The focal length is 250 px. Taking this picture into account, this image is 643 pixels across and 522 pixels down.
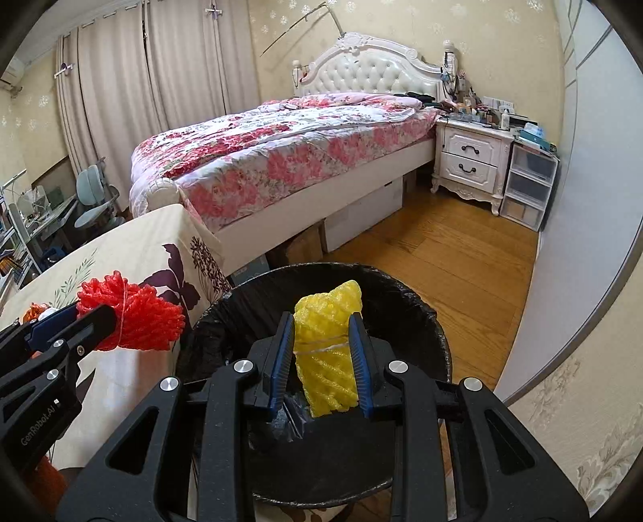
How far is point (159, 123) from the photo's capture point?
2.018 metres

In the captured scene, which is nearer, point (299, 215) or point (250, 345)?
point (250, 345)

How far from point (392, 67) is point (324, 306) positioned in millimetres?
2276

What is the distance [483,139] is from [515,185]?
361mm

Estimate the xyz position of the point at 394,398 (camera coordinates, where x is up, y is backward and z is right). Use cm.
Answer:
(-4.3, -6.6, 2.2)

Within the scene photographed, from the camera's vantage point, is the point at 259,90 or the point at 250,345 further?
the point at 259,90

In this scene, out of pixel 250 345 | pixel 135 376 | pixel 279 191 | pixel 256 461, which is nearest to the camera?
pixel 135 376

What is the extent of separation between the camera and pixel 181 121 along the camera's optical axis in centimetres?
219.3

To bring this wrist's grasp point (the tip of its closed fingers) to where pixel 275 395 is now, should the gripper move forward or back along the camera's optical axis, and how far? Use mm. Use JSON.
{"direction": "back", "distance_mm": 60}

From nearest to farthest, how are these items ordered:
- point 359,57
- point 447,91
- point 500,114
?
point 500,114
point 447,91
point 359,57

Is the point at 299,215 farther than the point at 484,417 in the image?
Yes

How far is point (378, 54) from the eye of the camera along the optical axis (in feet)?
5.177

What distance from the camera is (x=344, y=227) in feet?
4.002

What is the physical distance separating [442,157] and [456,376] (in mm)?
1373

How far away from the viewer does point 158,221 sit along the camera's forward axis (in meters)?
0.330

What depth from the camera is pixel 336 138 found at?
87.7 centimetres

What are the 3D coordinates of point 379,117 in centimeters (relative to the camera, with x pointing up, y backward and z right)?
(69.9, -105.9, 27.9)

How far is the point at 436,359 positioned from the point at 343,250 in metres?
1.048

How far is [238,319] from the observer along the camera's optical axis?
0.286 m

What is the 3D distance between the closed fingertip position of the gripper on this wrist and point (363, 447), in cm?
15.6

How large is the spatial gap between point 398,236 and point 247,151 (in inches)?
35.32

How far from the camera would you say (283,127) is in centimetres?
82.9

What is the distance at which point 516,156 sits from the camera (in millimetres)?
1083

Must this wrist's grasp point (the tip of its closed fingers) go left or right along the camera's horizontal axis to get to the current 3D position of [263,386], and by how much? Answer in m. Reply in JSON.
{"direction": "left", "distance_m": 0.020}

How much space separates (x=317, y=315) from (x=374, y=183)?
3.805 feet

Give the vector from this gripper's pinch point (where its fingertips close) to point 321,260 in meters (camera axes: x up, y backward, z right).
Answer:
(0.031, -1.059, -0.007)

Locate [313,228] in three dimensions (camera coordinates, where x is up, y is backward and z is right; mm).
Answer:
(134, -1067, -40)
